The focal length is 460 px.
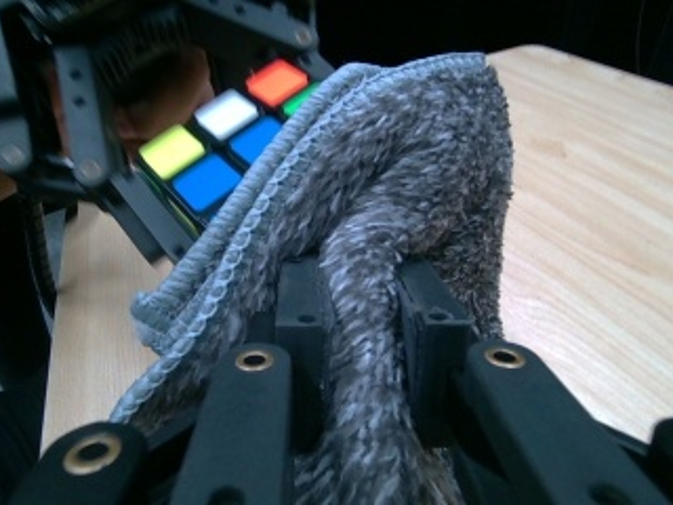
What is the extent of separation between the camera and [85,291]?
31.2cm

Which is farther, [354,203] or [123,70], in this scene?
[123,70]

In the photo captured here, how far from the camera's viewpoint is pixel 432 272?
0.298 feet

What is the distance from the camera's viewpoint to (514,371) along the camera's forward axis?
6.8 cm

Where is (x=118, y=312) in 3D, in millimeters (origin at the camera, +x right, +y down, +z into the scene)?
(-144, 40, 294)

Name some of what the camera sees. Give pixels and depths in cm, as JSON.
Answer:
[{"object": "grey cloth", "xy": [394, 190], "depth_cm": 9.7}]

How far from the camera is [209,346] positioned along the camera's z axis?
8.5 cm

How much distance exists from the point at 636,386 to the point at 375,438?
0.21m

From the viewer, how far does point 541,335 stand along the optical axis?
25.6cm

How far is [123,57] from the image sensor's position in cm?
14.7

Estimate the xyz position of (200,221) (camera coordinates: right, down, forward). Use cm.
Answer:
(-3.7, -0.8, 12.1)

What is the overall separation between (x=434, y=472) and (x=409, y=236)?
44 mm

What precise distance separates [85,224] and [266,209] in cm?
35.2

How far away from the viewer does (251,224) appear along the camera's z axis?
3.48 inches

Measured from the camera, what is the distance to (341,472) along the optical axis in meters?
0.07

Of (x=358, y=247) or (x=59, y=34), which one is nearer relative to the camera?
(x=358, y=247)

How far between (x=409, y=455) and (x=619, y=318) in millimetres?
234
